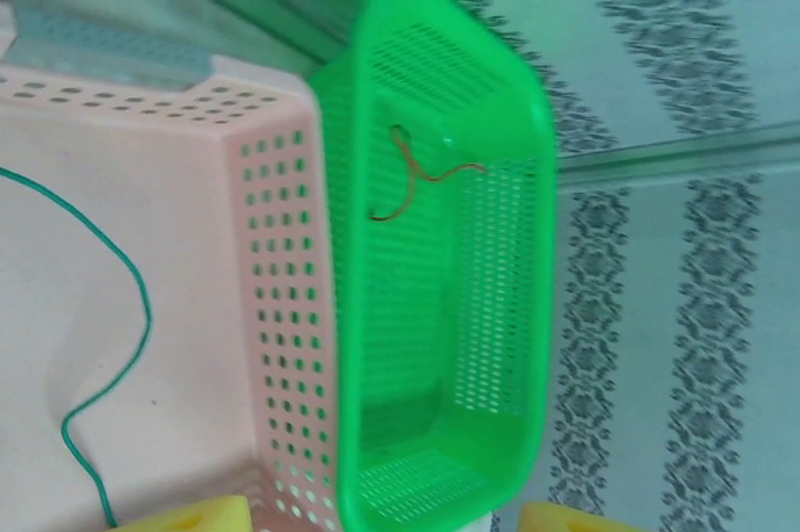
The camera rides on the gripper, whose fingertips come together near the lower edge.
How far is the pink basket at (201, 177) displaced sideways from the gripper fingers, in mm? 115 millimetres left.
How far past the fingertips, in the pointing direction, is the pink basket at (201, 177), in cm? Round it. 27 centimetres.
